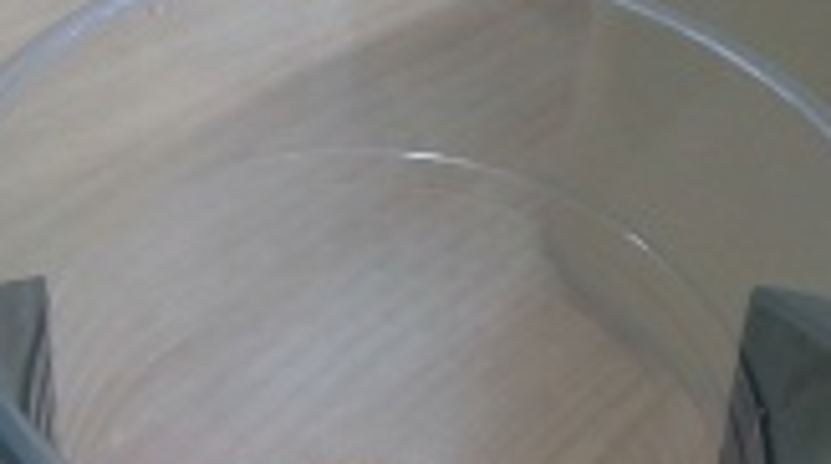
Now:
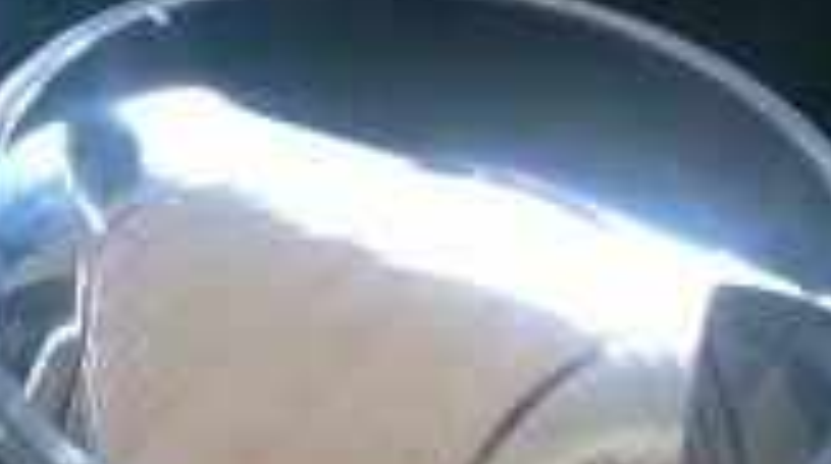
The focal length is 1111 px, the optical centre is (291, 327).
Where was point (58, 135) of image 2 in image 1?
moved
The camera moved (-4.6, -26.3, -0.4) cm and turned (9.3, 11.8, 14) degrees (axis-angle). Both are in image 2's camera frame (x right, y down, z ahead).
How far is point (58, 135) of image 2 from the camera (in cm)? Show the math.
Same point in image 1: it moved, so can't triangulate
Depth ≈ 9.5 cm
